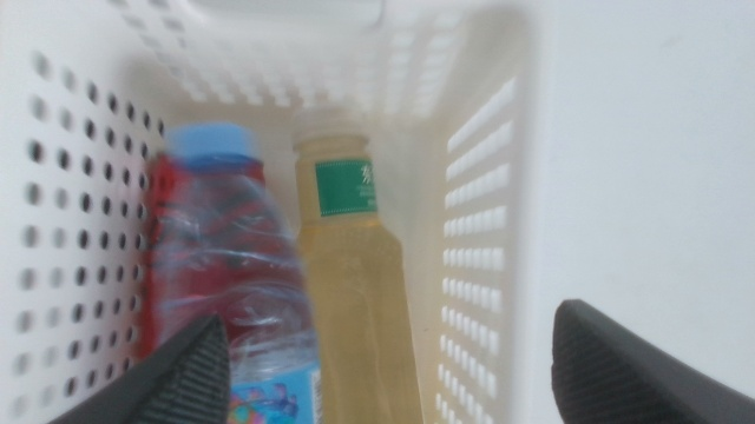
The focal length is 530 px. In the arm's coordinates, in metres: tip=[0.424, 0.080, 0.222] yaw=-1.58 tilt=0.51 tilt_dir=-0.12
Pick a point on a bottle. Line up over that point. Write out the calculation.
Bottle: pixel (349, 249)
Going straight down, the gripper lands at: (372, 317)
Gap right in the image ~ -0.010 m
Gap up in the image ~ 0.033 m
Image right, in the arm's axes = (cos(yaw), sin(yaw)) = (cos(-1.58), sin(-1.58)) = (-0.009, -1.000)
Image up, in the arm's axes = (-sin(yaw), cos(yaw)) = (1.000, -0.009)
Move = gap right * image right + gap up * image up = -0.010 * (-0.009, -1.000) + 0.033 * (1.000, -0.009) = (0.033, 0.010) m
Goal = tip + move = (0.424, 0.080) + (0.033, 0.010) = (0.457, 0.090) m
Length of the move = sqrt(0.033**2 + 0.010**2) = 0.034 m
Lined up to begin with (within 0.02 m)? 0.034 >= 0.02, so no
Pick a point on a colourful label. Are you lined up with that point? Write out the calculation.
Colourful label: pixel (345, 176)
Going straight down, the gripper lands at: (372, 317)
Gap right in the image ~ -0.012 m
Gap up in the image ~ 0.068 m
Image right, in the arm's axes = (cos(yaw), sin(yaw)) = (cos(-1.58), sin(-1.58)) = (-0.009, -1.000)
Image up, in the arm's axes = (-sin(yaw), cos(yaw)) = (1.000, -0.009)
Move = gap right * image right + gap up * image up = -0.012 * (-0.009, -1.000) + 0.068 * (1.000, -0.009) = (0.068, 0.011) m
Goal = tip + move = (0.424, 0.080) + (0.068, 0.011) = (0.492, 0.091) m
Length of the move = sqrt(0.068**2 + 0.011**2) = 0.069 m
Lined up (within 0.02 m)? 0.069 >= 0.02, so no
